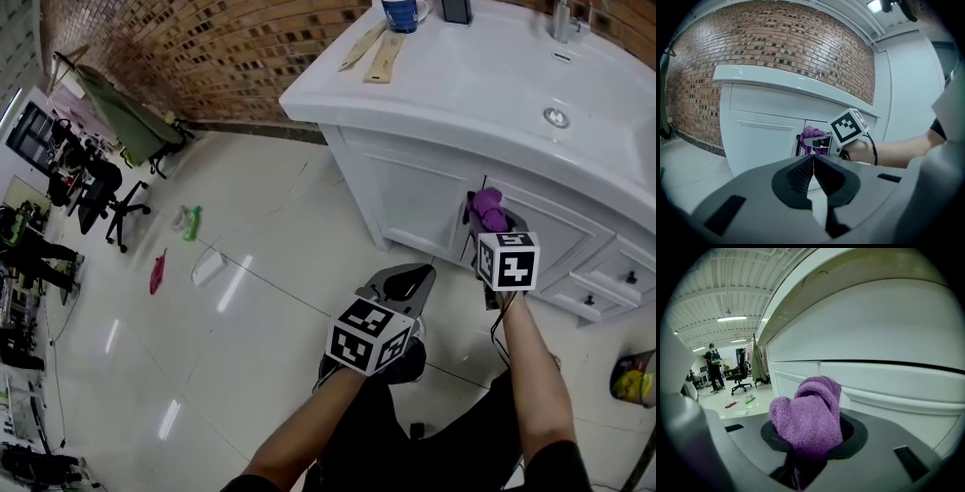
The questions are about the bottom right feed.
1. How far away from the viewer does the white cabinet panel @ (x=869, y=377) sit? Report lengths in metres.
0.064
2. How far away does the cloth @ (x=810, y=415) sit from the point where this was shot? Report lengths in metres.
0.049
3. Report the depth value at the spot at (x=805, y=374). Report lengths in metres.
0.139
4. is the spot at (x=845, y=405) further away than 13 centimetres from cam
No.
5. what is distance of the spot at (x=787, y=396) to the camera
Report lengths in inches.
9.3
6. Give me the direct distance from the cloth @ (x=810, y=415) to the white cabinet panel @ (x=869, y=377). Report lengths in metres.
0.068
